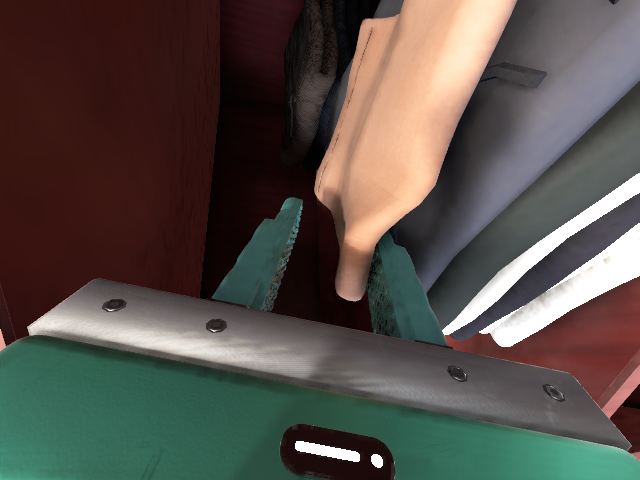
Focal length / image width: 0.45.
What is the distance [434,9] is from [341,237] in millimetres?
116

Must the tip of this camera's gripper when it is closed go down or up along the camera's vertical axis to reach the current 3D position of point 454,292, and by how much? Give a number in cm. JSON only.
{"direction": "down", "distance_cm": 4.2}

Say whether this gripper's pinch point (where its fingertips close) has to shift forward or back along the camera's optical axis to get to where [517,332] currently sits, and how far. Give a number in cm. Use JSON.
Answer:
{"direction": "forward", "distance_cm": 3.4}

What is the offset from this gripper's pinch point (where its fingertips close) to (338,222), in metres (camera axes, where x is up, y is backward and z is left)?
(0.000, -0.004, -0.004)

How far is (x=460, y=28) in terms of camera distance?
0.336 ft

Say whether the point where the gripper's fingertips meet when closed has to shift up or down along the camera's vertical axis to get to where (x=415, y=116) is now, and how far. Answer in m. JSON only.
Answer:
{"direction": "up", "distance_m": 0.037}

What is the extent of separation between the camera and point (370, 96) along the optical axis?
0.626 feet

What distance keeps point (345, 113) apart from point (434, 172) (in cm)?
15.2

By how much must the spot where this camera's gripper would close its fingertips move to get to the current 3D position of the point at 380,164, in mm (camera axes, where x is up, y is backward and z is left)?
(24, 63, -20)

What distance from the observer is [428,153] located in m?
0.118

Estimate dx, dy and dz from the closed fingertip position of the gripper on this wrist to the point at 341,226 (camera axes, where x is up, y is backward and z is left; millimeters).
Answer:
(-3, 16, -5)

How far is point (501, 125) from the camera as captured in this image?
113 millimetres

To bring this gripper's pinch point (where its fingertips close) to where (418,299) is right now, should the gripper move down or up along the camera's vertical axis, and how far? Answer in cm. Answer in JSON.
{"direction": "down", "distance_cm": 3.5}

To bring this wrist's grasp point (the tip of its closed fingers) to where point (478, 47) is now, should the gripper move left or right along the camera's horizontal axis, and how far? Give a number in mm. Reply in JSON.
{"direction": "right", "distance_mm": 45}

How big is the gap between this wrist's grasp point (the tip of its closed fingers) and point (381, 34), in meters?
0.139

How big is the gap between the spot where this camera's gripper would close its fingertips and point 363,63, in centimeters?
12.8

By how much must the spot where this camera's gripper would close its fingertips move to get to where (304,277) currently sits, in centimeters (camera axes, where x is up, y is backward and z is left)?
(-11.9, -65.7, 5.3)

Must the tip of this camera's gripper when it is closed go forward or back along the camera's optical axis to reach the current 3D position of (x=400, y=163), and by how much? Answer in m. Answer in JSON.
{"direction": "back", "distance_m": 0.078}

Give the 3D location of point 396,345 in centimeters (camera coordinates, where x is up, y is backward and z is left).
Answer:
(-2.7, -7.7, -2.0)
